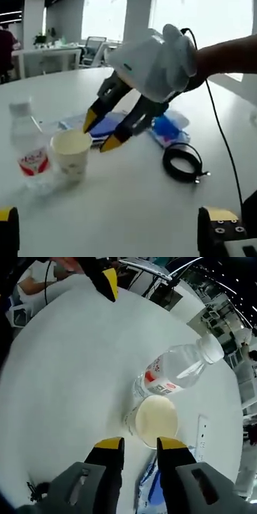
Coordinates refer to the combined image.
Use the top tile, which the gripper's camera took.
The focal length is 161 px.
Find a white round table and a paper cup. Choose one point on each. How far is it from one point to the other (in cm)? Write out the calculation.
White round table: pixel (131, 222), depth ≈ 23.5 cm
Paper cup: pixel (70, 155), depth ≈ 24.9 cm
Offset in the image plane ≈ 14.8 cm
Depth offset = 24.9 − 23.5 = 1.4 cm
Straight-line distance = √(offset in the image plane² + depth offset²) = √(14.8² + 1.4²) = 14.9 cm
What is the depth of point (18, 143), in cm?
19.0
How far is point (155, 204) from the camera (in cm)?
26.3
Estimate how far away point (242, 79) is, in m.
1.458
